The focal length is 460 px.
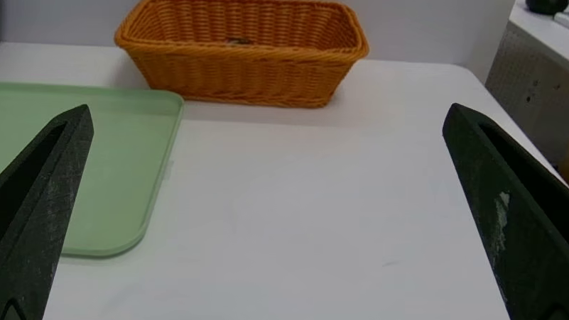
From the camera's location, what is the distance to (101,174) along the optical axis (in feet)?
1.40

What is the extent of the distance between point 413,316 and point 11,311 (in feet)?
1.04

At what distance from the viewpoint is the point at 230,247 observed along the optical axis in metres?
0.38

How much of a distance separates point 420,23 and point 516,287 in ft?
2.14

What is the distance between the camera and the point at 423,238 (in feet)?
1.34

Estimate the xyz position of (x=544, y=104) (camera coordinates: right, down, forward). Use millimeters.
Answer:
(528, -116, 1010)

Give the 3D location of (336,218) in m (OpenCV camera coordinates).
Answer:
(0.044, 0.051, 0.417)

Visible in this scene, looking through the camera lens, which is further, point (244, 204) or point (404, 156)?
point (404, 156)

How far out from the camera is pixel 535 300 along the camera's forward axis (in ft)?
0.28

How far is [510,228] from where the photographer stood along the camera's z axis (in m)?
0.09

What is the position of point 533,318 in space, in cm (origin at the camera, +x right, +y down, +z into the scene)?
(4.3, 2.8, 8.7)

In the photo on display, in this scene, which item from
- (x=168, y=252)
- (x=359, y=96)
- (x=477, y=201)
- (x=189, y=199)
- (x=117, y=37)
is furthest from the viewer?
(x=359, y=96)

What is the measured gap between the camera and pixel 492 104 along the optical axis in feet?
2.05

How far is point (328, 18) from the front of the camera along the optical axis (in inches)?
25.58

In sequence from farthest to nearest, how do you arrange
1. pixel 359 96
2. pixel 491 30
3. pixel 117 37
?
1. pixel 491 30
2. pixel 359 96
3. pixel 117 37

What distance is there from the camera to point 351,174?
472 millimetres

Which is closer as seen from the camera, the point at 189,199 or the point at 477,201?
the point at 477,201

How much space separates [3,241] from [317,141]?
0.45m

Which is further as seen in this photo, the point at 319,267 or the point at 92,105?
the point at 92,105

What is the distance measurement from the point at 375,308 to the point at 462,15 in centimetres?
49.5

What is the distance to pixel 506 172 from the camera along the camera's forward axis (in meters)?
0.10

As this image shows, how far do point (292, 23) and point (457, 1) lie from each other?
233mm

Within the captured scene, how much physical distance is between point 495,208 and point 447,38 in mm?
659
